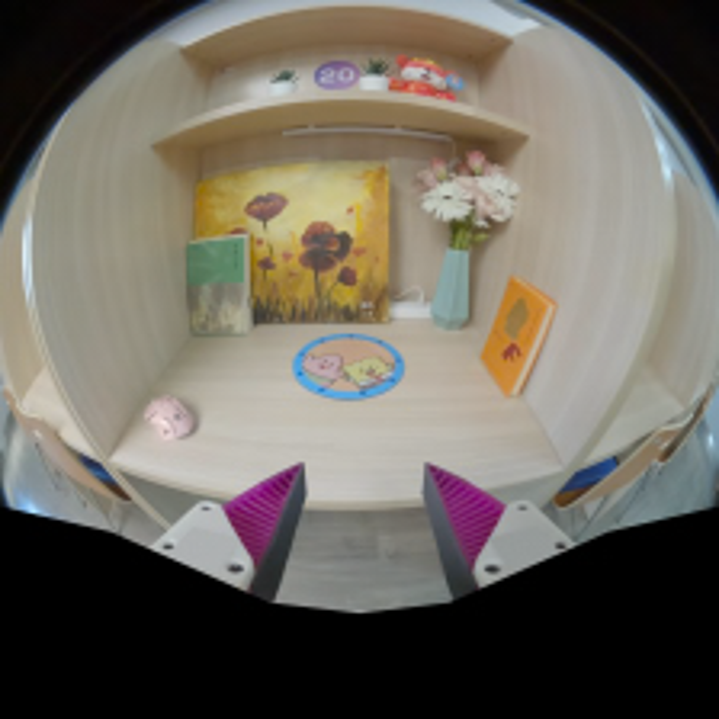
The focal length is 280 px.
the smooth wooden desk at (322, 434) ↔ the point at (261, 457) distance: 10 cm
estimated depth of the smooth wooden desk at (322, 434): 40 cm
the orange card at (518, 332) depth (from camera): 44 cm
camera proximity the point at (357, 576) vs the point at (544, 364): The point at (544, 364)
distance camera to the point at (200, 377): 50 cm
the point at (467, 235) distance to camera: 55 cm
